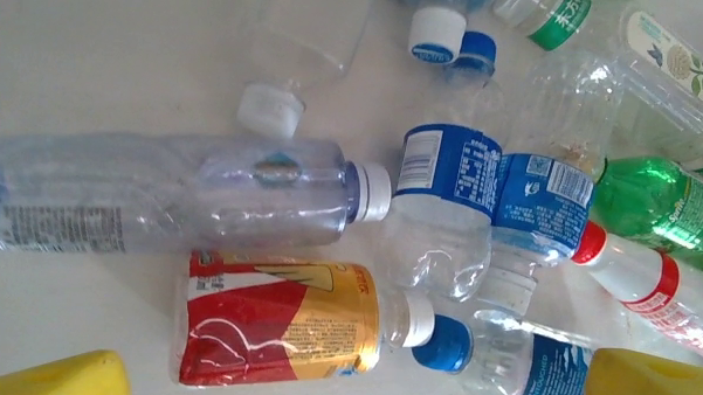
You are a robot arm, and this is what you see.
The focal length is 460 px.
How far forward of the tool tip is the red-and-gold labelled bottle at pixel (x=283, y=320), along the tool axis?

Still 89 millimeters.

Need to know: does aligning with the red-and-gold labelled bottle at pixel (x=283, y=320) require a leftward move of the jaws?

yes

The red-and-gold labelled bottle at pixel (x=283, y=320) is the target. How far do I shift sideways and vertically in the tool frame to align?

Move the gripper 30 millimeters left and 61 millimeters down.

